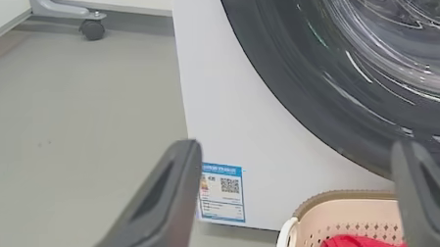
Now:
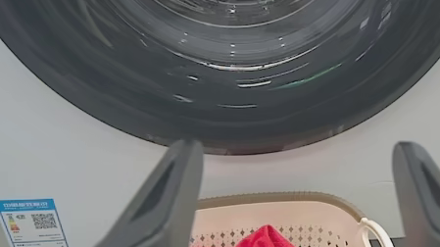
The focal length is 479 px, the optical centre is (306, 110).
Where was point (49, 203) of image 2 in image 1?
[237, 170]
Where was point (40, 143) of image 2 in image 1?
[241, 117]
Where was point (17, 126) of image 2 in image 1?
[225, 100]
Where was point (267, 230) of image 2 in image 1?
hidden
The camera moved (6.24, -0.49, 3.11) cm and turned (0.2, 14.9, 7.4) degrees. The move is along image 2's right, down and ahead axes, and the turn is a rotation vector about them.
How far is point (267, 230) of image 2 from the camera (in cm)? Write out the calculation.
Match in image 1: hidden, so can't triangulate
Depth ≈ 48.3 cm
